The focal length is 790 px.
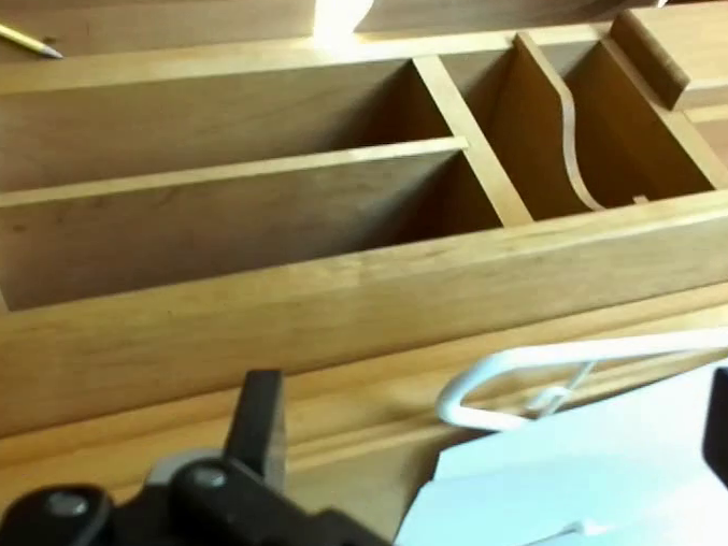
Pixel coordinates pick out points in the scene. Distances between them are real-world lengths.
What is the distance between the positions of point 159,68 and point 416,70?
15.6cm

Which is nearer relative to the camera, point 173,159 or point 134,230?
point 134,230

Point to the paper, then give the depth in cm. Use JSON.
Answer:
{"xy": [596, 488], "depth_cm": 41.3}

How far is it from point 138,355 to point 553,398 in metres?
0.155

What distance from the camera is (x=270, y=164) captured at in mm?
420

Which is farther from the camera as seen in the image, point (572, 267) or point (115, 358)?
point (572, 267)

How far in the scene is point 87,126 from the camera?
45.9 cm

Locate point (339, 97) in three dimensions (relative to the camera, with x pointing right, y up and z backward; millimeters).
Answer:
(-16, 111, -504)

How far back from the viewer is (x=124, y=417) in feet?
0.934

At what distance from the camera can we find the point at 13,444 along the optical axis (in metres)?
0.270

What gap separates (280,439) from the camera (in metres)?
0.145

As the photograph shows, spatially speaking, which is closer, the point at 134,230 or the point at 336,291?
the point at 336,291

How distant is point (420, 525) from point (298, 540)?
30.4 centimetres

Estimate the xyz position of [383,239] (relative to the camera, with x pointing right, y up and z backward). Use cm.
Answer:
(1.2, 2.1, -48.4)

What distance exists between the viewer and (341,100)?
508 mm

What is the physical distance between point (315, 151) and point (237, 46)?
0.590 ft

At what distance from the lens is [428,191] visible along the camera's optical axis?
1.535 feet

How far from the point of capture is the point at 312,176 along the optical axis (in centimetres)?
43.1
